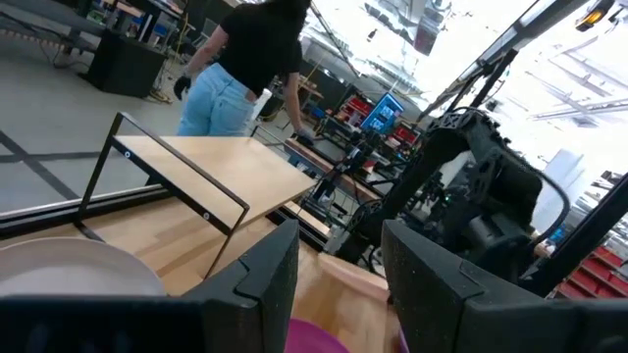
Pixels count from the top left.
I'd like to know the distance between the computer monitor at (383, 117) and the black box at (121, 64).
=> 107 in
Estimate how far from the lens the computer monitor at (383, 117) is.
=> 109 in
